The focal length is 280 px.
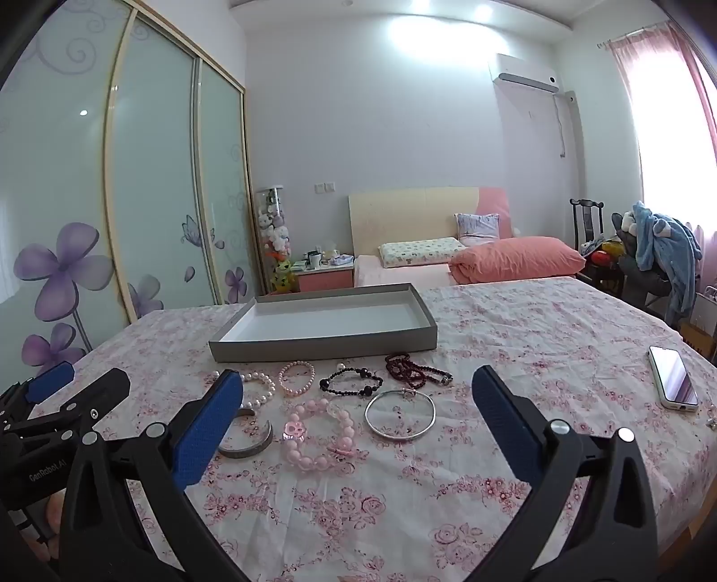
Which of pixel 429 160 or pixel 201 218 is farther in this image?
pixel 429 160

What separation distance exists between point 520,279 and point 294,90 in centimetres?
241.0

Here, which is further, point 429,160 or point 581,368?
point 429,160

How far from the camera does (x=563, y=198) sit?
89.60 inches

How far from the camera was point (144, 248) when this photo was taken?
1003mm

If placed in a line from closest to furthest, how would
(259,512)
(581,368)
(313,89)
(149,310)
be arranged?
1. (259,512)
2. (581,368)
3. (149,310)
4. (313,89)

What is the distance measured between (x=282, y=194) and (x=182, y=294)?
52.49 inches

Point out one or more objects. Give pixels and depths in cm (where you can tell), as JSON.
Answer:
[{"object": "pearl bracelet", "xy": [262, 387]}, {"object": "bench", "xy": [538, 340], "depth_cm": 32.8}, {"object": "grey tray", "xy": [323, 349], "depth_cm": 35.5}]

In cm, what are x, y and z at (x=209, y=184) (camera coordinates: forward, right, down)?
(159.4, -101.0, -72.4)

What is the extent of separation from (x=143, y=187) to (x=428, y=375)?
142.2 centimetres

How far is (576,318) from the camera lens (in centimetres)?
36.5

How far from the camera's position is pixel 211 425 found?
7.3 centimetres

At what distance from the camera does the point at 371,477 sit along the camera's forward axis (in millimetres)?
181

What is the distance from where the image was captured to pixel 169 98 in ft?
3.32

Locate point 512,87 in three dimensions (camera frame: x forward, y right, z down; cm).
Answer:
(193.7, 159.3, -209.5)

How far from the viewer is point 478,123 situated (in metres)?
2.09

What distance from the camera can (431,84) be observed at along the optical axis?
1986 millimetres

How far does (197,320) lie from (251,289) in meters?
1.76
